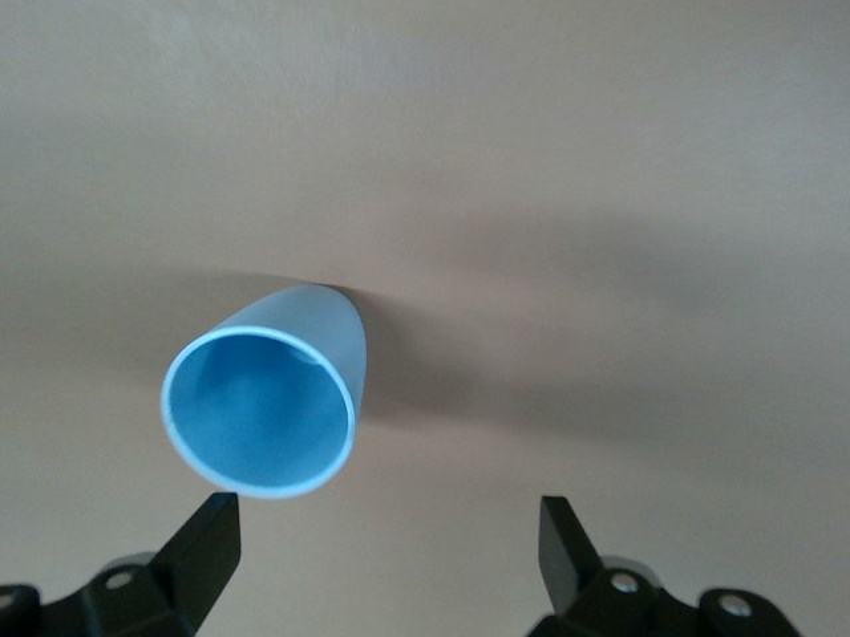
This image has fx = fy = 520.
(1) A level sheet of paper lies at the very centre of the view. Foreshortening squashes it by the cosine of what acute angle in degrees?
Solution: About 19 deg.
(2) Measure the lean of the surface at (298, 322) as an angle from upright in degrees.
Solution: About 6 deg.
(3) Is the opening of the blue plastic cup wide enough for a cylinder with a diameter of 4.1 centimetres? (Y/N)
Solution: Y.
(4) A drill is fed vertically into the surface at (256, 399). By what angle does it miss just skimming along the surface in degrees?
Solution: About 7 deg.
